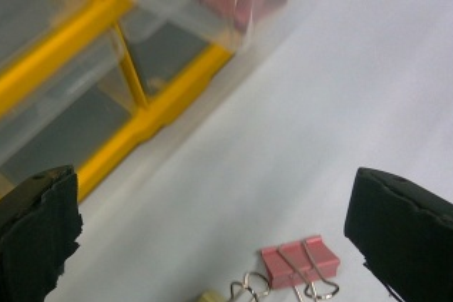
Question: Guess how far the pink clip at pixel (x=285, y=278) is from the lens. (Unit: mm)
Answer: 191 millimeters.

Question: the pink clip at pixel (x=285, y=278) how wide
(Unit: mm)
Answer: 26 millimeters.

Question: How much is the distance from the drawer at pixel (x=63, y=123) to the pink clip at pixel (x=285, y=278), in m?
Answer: 0.170 meters.

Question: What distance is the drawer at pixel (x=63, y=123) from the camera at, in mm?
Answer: 195 millimeters.

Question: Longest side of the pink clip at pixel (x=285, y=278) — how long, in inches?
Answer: 1.7 inches.

